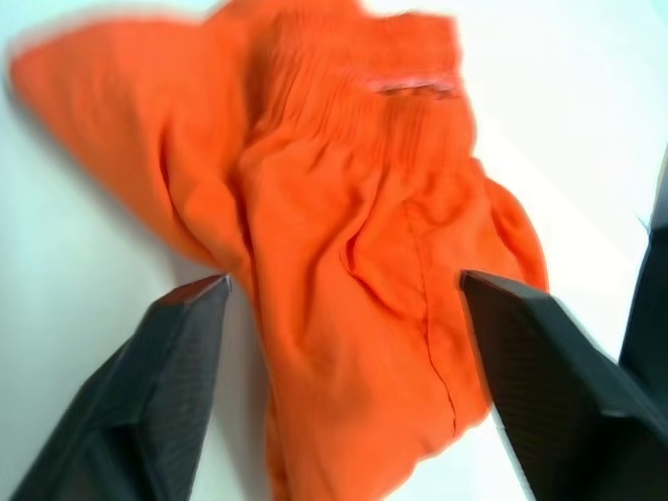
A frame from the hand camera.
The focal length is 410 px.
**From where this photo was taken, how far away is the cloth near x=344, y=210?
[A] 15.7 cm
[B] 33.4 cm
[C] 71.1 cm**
A

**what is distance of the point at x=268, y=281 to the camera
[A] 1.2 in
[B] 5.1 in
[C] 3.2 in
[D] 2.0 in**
B

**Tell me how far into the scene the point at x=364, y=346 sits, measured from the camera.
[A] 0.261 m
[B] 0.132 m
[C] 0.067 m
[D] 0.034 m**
B

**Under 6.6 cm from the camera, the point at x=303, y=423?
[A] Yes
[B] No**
B

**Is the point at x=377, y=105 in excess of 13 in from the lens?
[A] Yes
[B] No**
B

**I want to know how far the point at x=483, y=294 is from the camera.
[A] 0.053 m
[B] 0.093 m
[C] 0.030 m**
B

